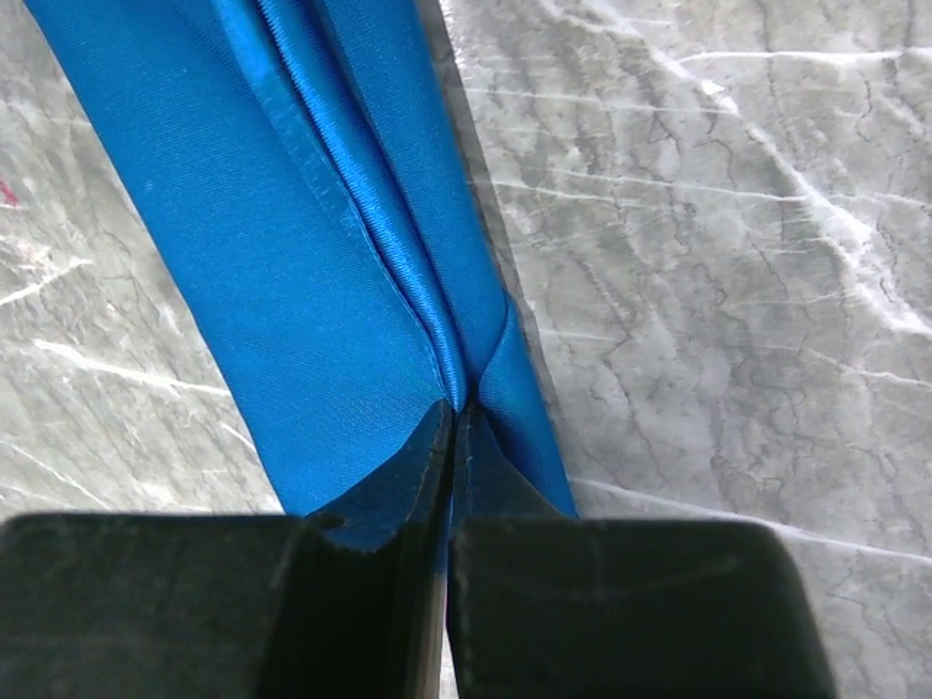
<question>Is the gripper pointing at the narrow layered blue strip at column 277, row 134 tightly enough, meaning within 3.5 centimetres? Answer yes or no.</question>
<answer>no</answer>
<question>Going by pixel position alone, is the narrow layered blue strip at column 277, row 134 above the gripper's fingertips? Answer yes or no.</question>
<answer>yes</answer>
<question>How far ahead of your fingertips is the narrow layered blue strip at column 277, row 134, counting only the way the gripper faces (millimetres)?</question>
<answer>44 millimetres</answer>
